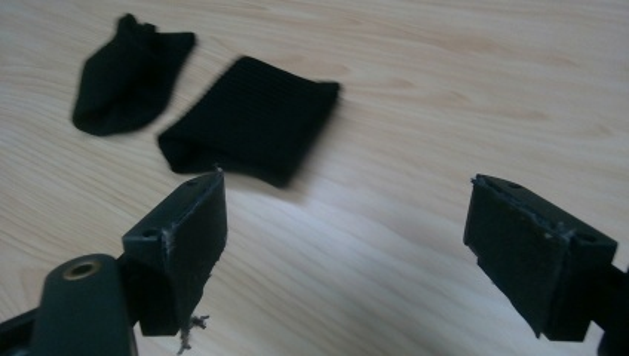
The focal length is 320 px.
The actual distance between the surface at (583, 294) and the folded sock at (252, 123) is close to 179 millimetres.
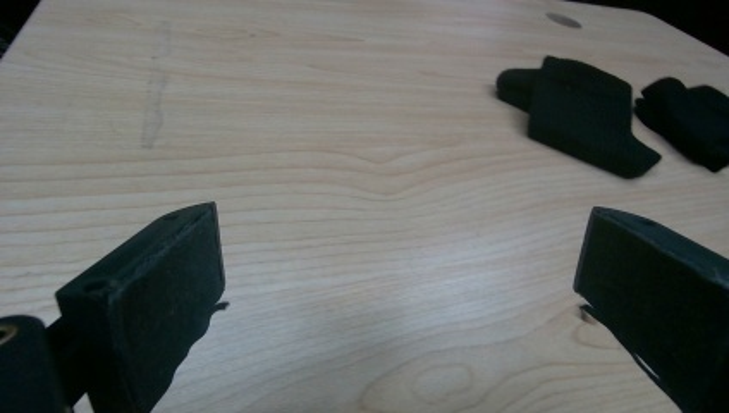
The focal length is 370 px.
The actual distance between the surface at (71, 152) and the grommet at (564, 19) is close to 580 millimetres.
